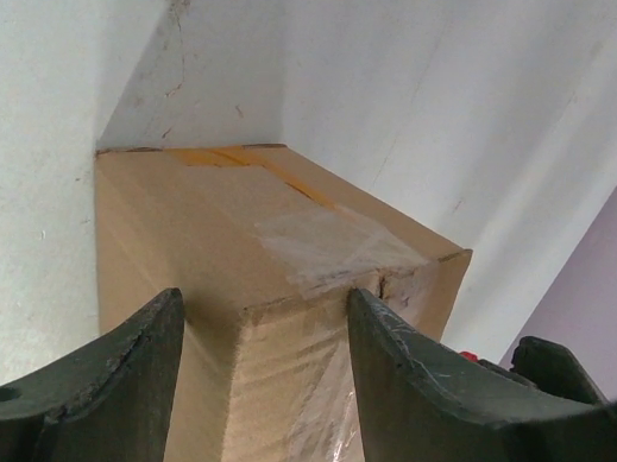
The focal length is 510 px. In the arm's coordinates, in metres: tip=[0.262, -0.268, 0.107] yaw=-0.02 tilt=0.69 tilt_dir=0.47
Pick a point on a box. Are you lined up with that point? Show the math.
Box: pixel (232, 223)
Spot straight below the gripper: (264, 300)
Offset right in the image ≈ 0.009 m (measured parallel to the ground, though from here the point appears left of the landing spot)
Offset up in the image ≈ 0.008 m
Image right, in the arm's axes = (cos(yaw), sin(yaw)) = (cos(-0.02), sin(-0.02)) = (1.000, -0.020)
Image up, in the arm's axes = (-sin(yaw), cos(yaw)) = (0.020, 1.000)
Move = offset right × image right + offset up × image up = 0.009 × (1.000, -0.020) + 0.008 × (0.020, 1.000) = (0.009, 0.008) m
Target = tip + move = (0.262, -0.268) + (0.009, 0.008) = (0.271, -0.260) m
Length of the move = √(0.009² + 0.008²) = 0.012 m
Lined up (within 0.02 m)? 0.012 < 0.02, so yes
